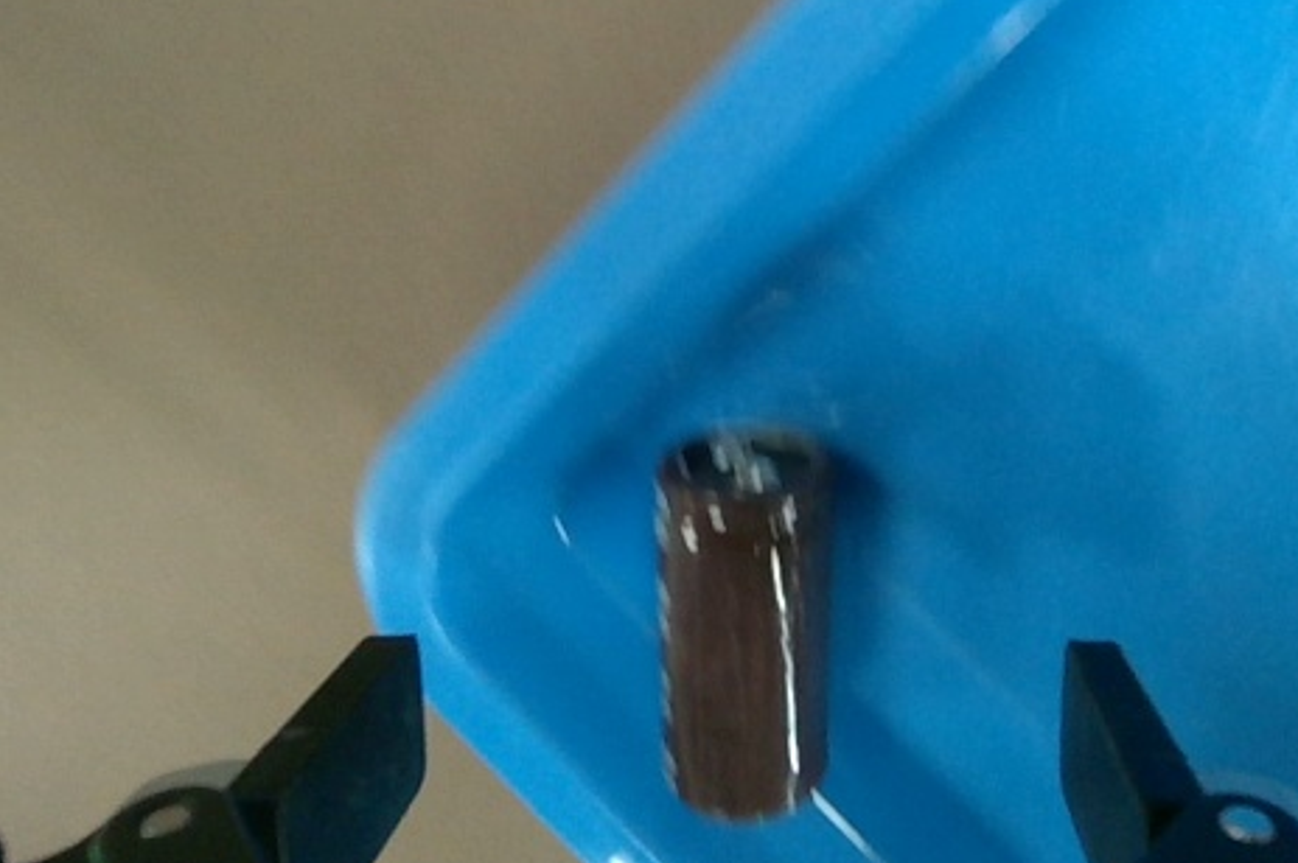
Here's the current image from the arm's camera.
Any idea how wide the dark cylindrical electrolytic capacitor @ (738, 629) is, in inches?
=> My estimate is 1.0in.
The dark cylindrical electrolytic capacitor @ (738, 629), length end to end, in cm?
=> 6.2cm end to end.
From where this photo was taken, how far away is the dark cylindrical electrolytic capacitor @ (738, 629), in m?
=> The dark cylindrical electrolytic capacitor @ (738, 629) sits about 0.163m away.
